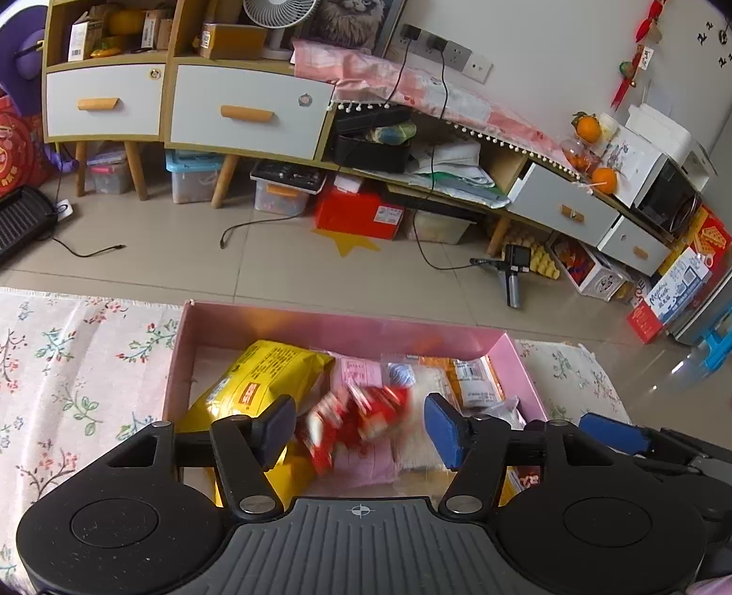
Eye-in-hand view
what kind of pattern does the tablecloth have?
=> it has a floral pattern with little leafy sprigs on a white background.
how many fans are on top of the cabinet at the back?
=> there's one fan up there.
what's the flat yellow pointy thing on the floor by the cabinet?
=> it looks like a yellow star shape.
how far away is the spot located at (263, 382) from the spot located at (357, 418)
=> 5.3 cm
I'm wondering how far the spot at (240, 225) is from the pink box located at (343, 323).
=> 71.9 cm
